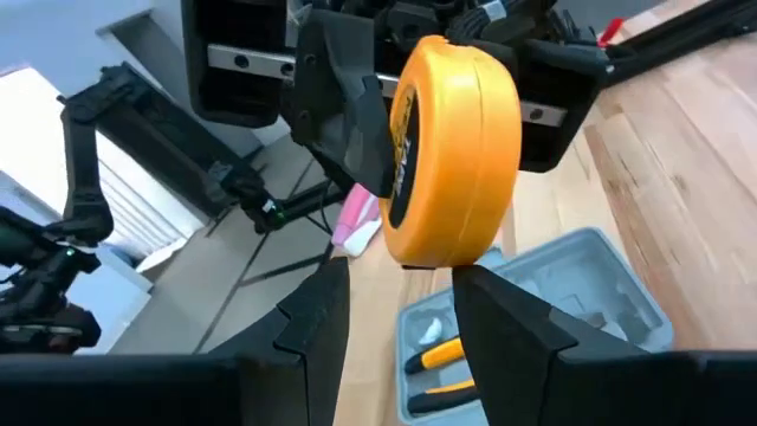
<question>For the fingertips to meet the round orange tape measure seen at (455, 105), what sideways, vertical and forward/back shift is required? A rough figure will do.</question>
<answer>right 1 centimetre, up 5 centimetres, back 1 centimetre</answer>
